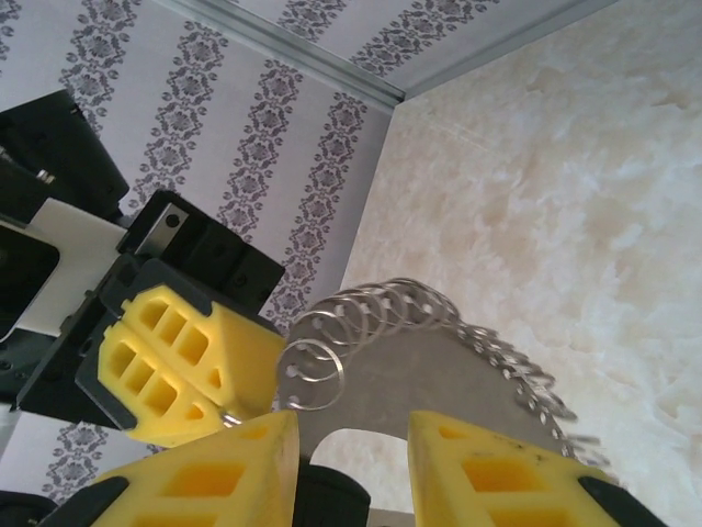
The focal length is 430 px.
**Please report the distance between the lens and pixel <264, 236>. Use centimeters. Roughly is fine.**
about 78 cm

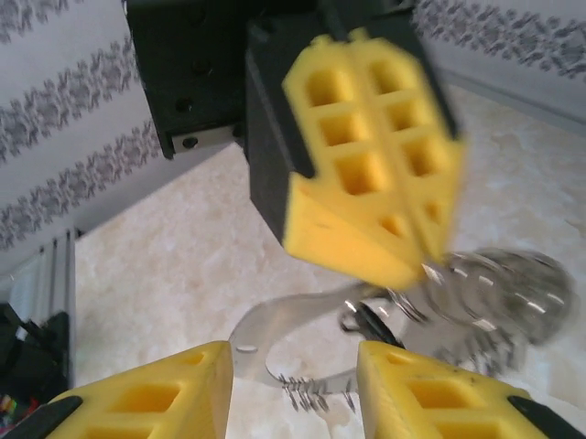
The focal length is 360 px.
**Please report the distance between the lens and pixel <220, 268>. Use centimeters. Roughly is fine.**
about 51 cm

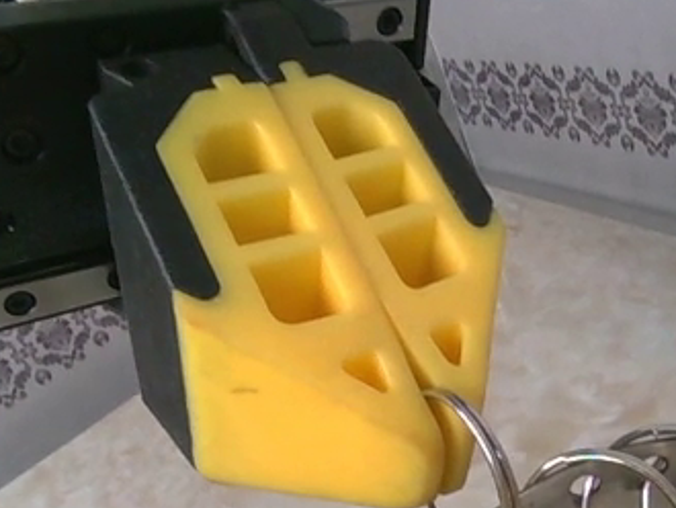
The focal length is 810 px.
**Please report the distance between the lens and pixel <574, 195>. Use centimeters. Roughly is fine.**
about 72 cm

